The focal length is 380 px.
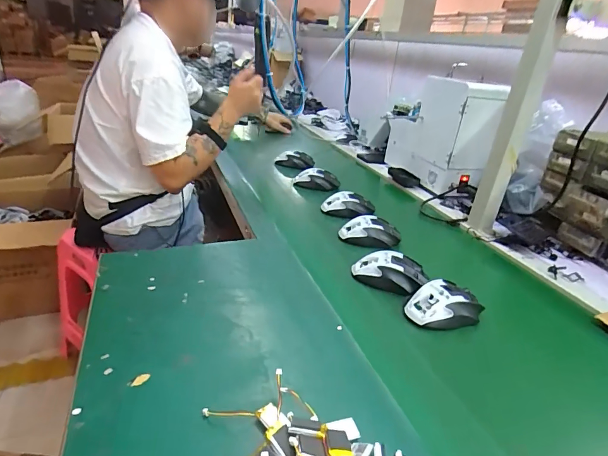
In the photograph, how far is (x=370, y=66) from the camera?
173.2 centimetres

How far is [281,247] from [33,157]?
210.0 centimetres

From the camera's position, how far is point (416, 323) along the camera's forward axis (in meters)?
0.519

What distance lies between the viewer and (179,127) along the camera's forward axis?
0.945 m

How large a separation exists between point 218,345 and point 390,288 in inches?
11.17

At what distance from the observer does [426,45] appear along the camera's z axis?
50.90 inches

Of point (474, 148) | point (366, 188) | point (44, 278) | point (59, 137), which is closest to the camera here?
point (474, 148)

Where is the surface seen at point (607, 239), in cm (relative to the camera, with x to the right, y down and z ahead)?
(56.5, 2.2, 71.1)

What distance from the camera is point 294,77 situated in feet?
6.771

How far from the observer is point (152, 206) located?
3.465ft

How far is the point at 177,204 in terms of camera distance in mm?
1088

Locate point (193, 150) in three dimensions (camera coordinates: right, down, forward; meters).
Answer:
(-0.283, -0.197, 0.972)

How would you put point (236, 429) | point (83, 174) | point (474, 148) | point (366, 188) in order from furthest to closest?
point (366, 188) → point (83, 174) → point (474, 148) → point (236, 429)

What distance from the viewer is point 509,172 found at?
789mm

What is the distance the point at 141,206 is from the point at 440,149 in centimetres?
80.6

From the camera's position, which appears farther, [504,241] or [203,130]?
[203,130]

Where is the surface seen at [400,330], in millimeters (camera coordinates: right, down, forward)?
(134, 143, 532)

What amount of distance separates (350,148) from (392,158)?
251 mm

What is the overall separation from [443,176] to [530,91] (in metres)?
0.301

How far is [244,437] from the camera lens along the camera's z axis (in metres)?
0.349

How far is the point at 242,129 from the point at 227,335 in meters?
1.294

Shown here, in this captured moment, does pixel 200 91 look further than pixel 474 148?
Yes

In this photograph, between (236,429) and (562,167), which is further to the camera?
(562,167)
